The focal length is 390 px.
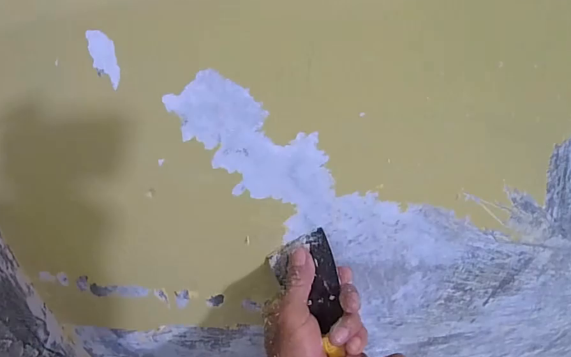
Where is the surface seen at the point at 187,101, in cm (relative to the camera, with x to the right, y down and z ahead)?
(-6.9, -5.5, 26.8)

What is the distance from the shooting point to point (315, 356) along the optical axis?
0.973 feet

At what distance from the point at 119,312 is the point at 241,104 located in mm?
341

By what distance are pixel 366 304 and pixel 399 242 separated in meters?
0.103

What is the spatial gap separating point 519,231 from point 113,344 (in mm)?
558

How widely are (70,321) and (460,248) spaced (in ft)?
1.693

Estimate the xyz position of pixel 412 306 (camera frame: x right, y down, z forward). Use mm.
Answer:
(150, 147, 425)

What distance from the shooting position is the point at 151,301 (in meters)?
0.425

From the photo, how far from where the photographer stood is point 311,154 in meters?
0.296

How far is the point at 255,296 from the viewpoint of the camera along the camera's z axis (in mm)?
416

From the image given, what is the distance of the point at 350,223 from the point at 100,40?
0.250 meters

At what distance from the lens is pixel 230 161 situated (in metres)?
0.299

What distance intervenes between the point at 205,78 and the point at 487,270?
347mm

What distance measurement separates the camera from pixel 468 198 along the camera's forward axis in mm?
318

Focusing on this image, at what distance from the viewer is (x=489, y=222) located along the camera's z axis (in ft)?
1.111

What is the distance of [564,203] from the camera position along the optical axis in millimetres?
322

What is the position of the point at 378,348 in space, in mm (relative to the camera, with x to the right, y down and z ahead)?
(129, 227, 484)

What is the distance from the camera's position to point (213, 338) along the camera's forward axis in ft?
1.573
